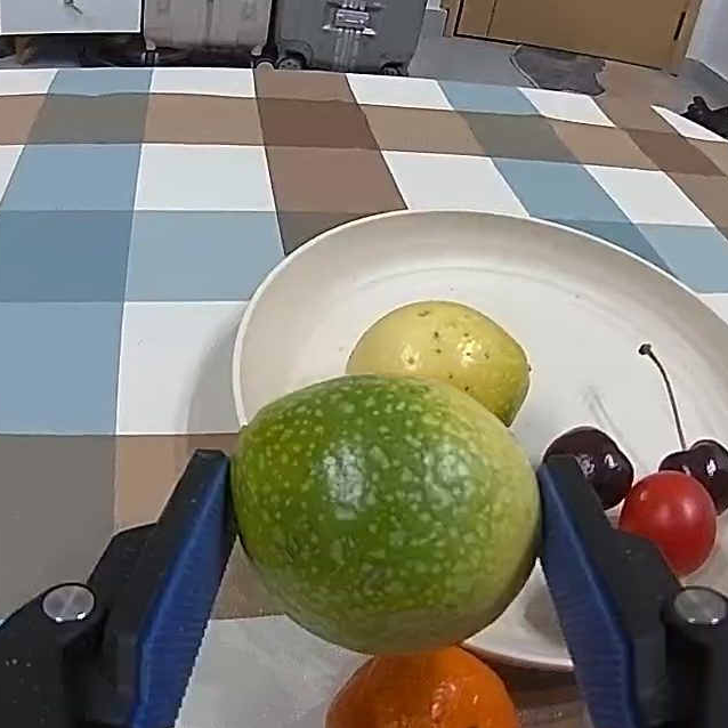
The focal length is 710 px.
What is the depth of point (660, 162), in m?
0.453
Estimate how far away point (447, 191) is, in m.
0.365
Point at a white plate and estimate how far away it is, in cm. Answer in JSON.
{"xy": [576, 299], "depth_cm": 29.4}
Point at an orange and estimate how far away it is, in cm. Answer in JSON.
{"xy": [418, 727], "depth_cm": 11.9}
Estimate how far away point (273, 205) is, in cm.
32.4
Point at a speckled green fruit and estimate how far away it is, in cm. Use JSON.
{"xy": [387, 506], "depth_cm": 9.7}
